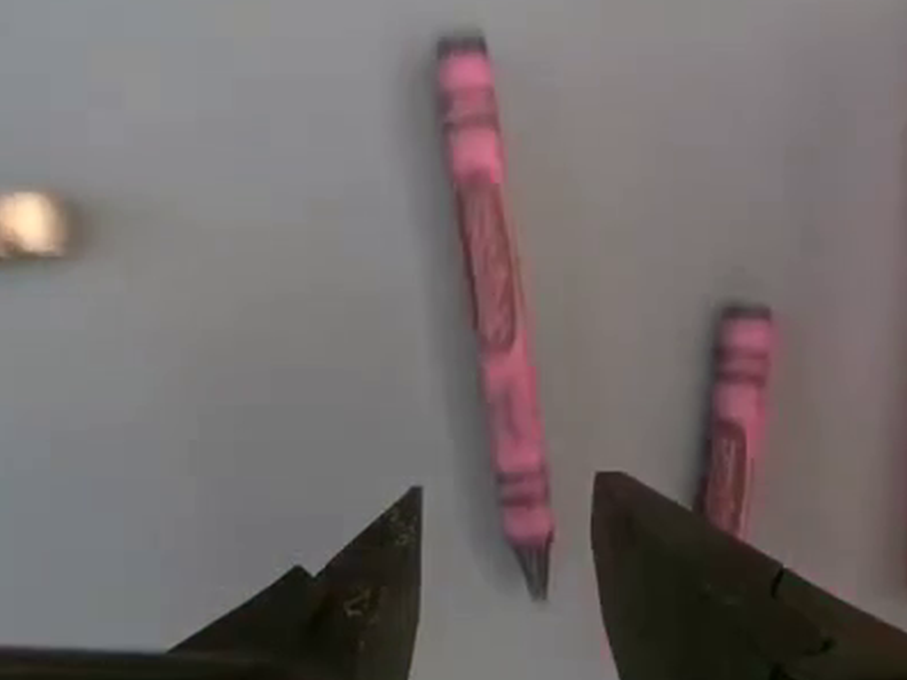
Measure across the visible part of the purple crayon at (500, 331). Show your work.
Actual size: about 9.7 cm
Edge pixels: (459, 38), (538, 598)
Size in the image = sqrt((538 - 459)^2 + (598 - 38)^2) = 566 px
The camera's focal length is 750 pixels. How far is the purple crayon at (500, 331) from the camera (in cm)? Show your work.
Depth = focal length * actual size / size in the image = 750 * 9.7 / 566 = 12.9 cm
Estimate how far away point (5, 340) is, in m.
0.109
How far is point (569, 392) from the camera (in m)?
0.132
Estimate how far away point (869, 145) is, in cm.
14.3
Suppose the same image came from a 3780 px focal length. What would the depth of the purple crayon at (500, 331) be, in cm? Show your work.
Depth = focal length * actual size / size in the image = 3780 * 9.7 / 566 = 64.8 cm
